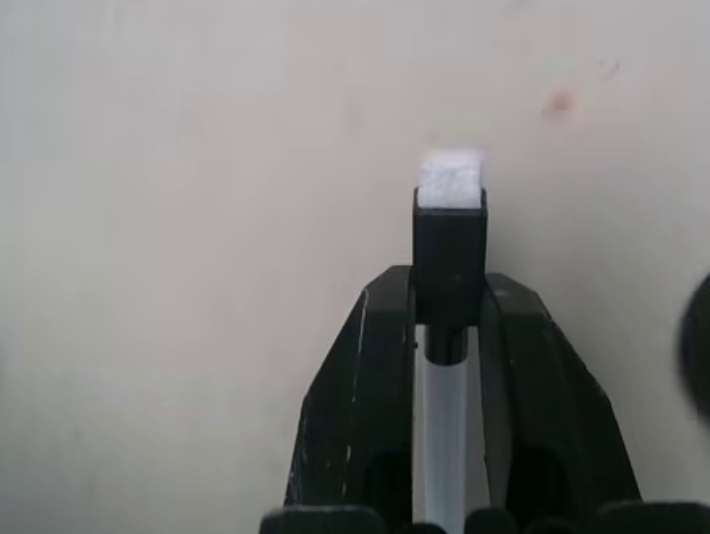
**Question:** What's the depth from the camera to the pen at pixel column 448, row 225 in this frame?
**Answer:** 117 mm

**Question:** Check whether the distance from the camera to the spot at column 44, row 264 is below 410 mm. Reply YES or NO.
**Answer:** YES

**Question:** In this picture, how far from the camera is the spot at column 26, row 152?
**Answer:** 167 mm

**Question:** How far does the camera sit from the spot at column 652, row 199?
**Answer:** 172 mm

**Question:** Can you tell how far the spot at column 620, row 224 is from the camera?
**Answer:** 173 mm

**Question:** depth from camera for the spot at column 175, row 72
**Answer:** 165 mm

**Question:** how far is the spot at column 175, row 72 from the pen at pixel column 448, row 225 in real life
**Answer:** 91 mm

